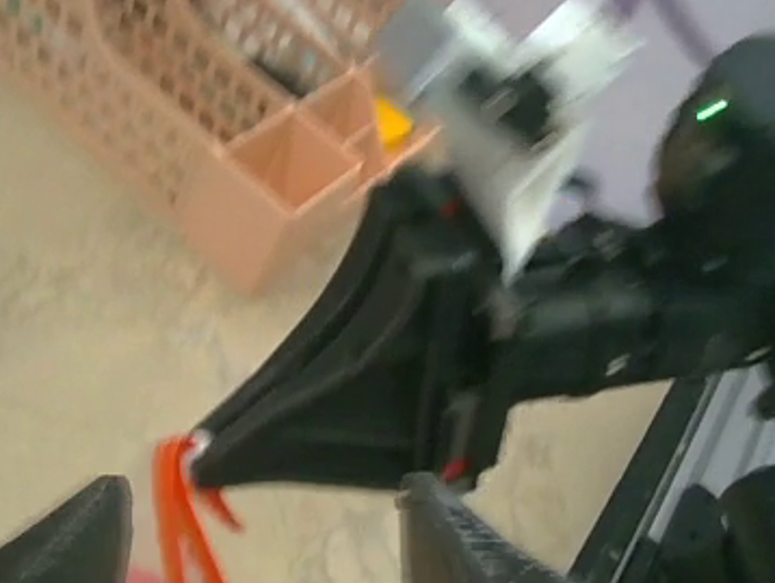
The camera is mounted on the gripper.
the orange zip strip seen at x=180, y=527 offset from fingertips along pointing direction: 0.068 m
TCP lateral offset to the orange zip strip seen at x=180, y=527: left by 0.035 m
